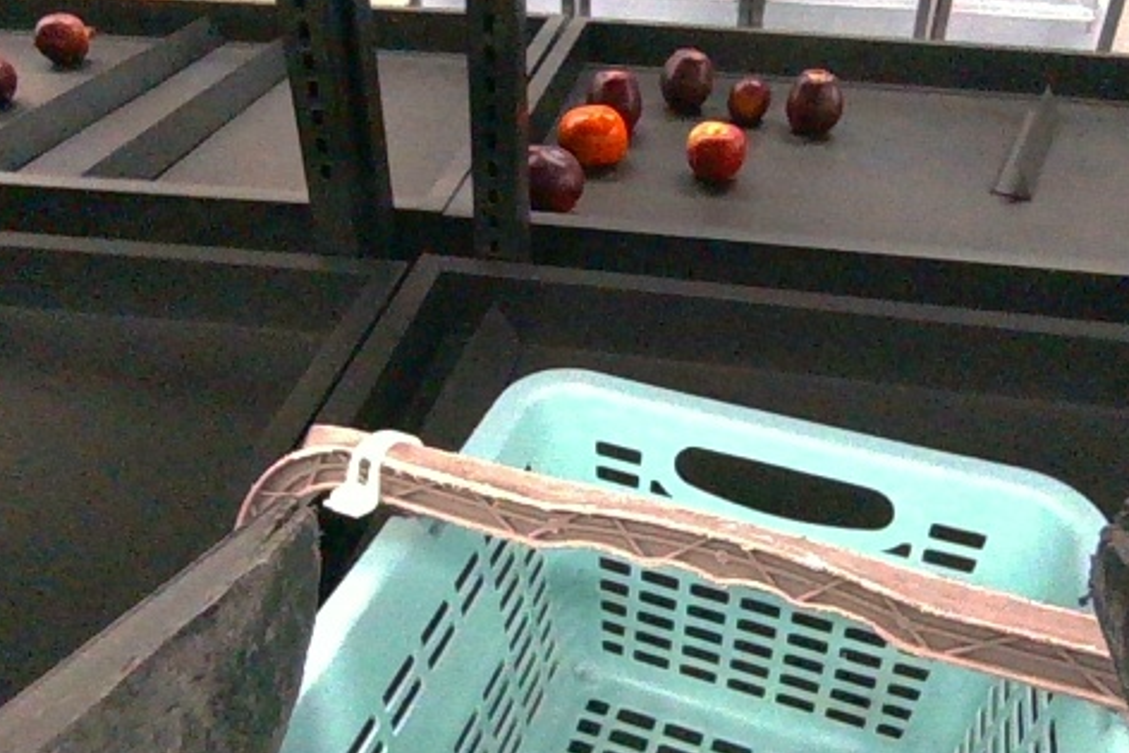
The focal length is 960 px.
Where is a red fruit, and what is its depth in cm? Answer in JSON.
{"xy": [716, 144], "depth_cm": 123.2}
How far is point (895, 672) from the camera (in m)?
0.486
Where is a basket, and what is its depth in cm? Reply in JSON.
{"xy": [517, 713], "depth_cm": 47.9}
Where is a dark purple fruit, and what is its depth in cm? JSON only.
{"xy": [690, 72], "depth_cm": 147.1}
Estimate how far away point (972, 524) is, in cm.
45.8
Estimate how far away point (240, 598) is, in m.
0.081
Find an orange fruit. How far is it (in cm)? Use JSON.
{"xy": [594, 132], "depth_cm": 124.4}
